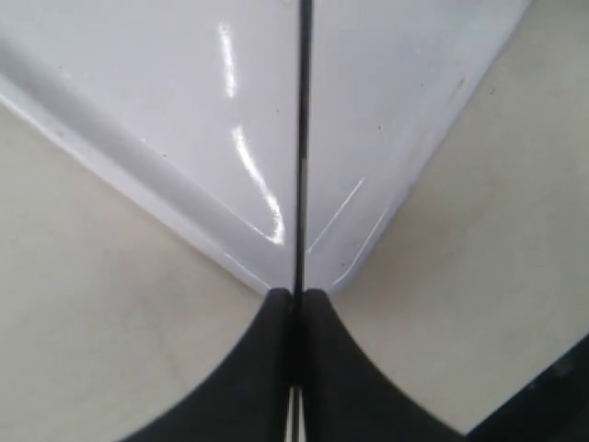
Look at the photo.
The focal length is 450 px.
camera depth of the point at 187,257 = 17.1 cm
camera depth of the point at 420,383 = 22.3 cm
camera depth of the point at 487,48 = 23.5 cm
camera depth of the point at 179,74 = 16.8 cm
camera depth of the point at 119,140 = 15.9 cm
